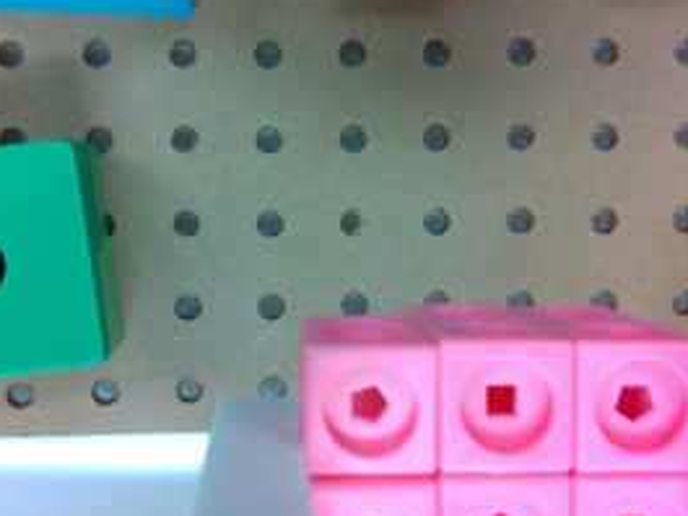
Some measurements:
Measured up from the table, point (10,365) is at 30 mm.
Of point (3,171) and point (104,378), point (104,378) is lower.
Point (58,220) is 30 mm above the table.
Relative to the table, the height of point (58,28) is 0 mm.
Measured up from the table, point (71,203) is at 30 mm.
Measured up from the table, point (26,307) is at 30 mm.
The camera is 234 mm above the table.
